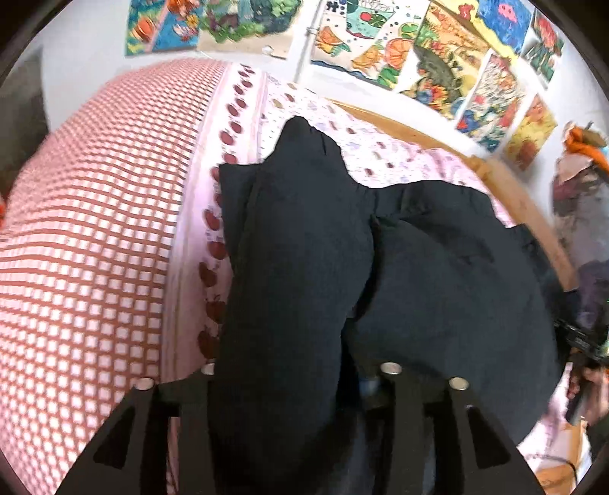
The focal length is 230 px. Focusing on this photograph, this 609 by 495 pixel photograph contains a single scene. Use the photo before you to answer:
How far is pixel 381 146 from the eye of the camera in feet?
1.310

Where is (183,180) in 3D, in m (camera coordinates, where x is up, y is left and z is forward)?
(0.067, 0.094, 0.162)

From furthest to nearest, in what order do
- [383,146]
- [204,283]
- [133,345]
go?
1. [383,146]
2. [204,283]
3. [133,345]

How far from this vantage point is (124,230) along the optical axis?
0.120 m

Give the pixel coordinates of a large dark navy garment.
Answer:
(438,267)

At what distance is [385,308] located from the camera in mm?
117

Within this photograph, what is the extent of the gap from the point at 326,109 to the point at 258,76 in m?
0.140

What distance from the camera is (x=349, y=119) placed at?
1.282ft

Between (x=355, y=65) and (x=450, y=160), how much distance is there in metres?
0.369

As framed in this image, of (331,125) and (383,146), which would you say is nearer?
(331,125)

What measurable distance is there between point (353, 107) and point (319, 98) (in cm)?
24.0

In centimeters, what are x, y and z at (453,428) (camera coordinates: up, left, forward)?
(-4.9, -4.5, 4.6)

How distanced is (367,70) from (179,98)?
553 mm

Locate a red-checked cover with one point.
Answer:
(95, 229)

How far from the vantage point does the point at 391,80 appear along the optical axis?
1.591 ft

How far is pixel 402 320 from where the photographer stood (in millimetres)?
115

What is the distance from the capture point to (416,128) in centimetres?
60.7

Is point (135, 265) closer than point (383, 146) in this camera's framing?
Yes

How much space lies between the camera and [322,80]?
0.499 meters
